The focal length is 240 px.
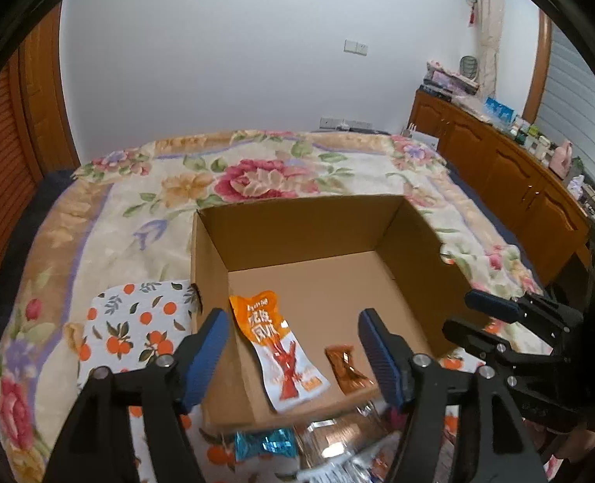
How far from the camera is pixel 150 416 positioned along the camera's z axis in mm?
48

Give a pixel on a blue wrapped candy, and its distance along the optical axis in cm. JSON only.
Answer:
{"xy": [264, 444], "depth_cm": 18.9}

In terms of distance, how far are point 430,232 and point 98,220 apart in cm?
65.9

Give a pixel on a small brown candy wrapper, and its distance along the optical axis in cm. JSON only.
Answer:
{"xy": [346, 366], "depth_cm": 26.6}

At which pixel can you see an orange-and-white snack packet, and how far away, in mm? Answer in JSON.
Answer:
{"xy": [282, 350], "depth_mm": 271}

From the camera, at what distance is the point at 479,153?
1.08 metres

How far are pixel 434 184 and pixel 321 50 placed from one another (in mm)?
1159

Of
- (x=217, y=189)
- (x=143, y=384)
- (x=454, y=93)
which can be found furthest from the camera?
(x=454, y=93)

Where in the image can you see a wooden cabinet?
[504, 175]

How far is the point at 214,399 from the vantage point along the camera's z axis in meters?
0.15

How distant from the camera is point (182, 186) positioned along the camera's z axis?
1.855 ft

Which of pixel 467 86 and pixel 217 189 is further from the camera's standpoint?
pixel 467 86

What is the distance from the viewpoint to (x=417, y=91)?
1.46 m

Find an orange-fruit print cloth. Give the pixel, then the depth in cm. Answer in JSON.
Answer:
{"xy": [130, 327], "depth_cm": 26.7}

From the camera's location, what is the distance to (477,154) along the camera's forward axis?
3.630ft

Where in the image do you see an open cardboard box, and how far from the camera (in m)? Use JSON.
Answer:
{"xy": [298, 226], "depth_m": 0.333}

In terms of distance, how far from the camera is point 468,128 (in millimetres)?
1118

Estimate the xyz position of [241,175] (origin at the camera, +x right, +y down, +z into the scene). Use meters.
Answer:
(-0.150, -0.176, 0.613)

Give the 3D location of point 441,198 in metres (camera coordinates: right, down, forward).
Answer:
(0.470, -0.143, 0.672)

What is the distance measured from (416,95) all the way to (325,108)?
31.47 inches

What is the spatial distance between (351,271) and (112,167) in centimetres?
75.2

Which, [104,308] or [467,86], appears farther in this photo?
[467,86]

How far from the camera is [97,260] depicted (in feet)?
1.12
